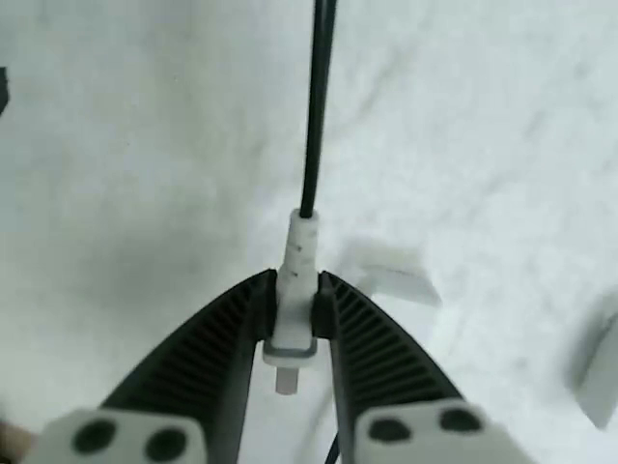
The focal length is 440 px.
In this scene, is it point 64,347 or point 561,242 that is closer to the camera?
point 561,242

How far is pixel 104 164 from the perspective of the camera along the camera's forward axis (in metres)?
0.167

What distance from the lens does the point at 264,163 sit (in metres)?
0.163

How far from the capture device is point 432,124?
0.152 metres

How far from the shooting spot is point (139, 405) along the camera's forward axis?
0.081m

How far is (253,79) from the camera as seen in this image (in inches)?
5.98

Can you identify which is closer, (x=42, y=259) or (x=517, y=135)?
(x=517, y=135)

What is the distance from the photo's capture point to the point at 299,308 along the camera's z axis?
12.7cm

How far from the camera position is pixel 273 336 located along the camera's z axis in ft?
0.425

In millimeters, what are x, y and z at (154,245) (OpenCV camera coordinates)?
(-61, 8, 178)

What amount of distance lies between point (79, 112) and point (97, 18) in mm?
33

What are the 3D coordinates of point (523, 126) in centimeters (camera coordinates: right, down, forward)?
(7.5, -3.4, 15.0)

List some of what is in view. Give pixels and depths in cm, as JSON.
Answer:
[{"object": "white plug", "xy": [297, 253], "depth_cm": 12.2}]

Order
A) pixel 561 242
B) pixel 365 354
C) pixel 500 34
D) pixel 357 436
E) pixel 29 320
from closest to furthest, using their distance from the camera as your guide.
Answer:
pixel 357 436, pixel 365 354, pixel 500 34, pixel 561 242, pixel 29 320

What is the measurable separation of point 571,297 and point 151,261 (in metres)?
0.170

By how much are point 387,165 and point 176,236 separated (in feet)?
0.286

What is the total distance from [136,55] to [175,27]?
17 mm

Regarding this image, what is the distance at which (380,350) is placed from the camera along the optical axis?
0.099 meters
